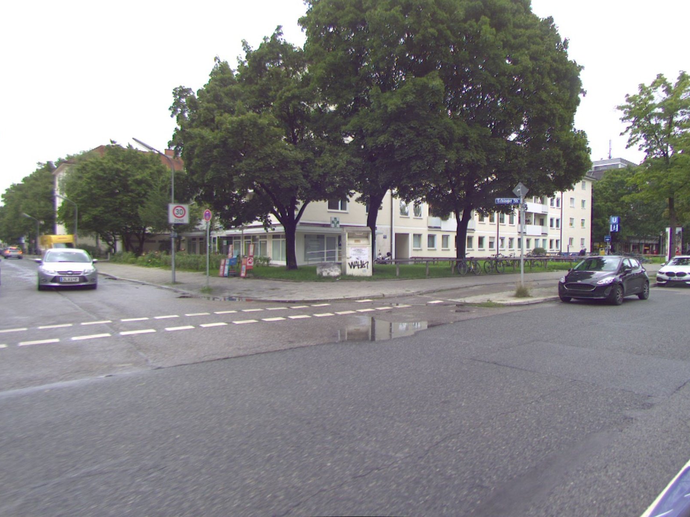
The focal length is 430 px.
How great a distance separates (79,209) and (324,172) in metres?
36.8

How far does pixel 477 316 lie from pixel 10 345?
9.03 metres

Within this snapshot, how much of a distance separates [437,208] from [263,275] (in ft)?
47.3

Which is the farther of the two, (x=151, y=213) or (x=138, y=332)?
(x=151, y=213)

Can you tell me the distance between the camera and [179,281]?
1948 cm

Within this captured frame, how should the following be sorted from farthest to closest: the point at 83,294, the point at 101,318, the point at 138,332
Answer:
the point at 83,294
the point at 101,318
the point at 138,332

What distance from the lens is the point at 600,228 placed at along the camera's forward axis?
252ft

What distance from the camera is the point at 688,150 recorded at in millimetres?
25129

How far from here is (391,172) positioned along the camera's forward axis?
17.6 metres

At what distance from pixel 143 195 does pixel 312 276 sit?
31.6m

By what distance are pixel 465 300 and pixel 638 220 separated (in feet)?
239

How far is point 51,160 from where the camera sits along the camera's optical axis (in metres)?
76.7

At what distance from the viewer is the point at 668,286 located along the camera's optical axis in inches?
725

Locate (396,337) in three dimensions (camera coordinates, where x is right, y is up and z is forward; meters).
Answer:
(4.84, -7.10, 39.64)

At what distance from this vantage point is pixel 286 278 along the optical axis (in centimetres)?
1866

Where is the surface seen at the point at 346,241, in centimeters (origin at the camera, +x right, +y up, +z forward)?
(8, 72, 1850)

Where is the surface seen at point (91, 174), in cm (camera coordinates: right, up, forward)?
(-2412, 771, 4160)

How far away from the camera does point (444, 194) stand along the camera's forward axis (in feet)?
84.7

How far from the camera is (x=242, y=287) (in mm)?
16605

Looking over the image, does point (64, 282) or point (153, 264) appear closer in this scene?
point (64, 282)

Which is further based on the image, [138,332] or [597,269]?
[597,269]

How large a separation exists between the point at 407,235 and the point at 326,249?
32.5 feet

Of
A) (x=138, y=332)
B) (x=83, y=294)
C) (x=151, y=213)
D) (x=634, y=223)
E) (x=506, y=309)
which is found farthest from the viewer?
(x=634, y=223)
